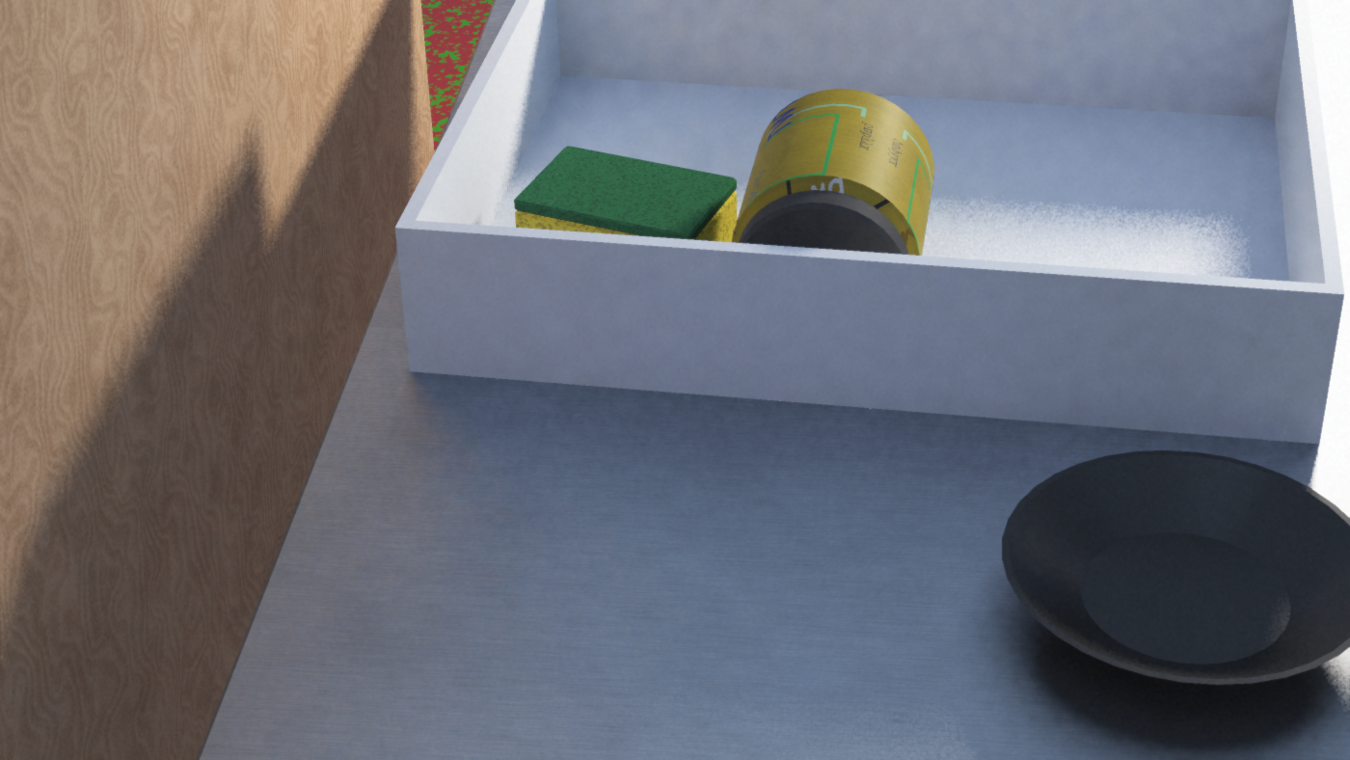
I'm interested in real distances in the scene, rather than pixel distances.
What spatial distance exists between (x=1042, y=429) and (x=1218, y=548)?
106 mm

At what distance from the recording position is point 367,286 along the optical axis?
148.1 centimetres

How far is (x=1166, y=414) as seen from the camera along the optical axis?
3.253ft

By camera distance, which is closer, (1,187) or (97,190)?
(1,187)

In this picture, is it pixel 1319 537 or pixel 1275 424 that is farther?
pixel 1275 424

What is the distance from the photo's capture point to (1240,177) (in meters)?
1.172

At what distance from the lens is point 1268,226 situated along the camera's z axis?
1132 mm

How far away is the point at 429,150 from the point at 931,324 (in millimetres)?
739

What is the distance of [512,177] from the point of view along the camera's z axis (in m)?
1.187

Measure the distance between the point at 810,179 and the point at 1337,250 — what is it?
225 mm

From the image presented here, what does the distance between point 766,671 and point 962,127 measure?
441mm

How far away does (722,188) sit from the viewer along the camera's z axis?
110.4 cm

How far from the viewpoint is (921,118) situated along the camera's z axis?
1233mm

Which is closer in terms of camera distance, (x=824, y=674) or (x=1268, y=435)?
(x=824, y=674)

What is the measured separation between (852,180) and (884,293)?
0.191 ft

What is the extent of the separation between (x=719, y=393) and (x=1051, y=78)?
12.69 inches

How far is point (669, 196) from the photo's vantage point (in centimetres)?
109.9

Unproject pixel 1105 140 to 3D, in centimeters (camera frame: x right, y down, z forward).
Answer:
(22.4, -12.5, 120.8)

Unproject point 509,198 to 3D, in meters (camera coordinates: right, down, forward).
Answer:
(-0.083, -0.092, 1.171)

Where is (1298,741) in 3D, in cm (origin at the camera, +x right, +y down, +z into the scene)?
(22.5, 13.0, 83.6)

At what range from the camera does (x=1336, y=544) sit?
90.2 cm
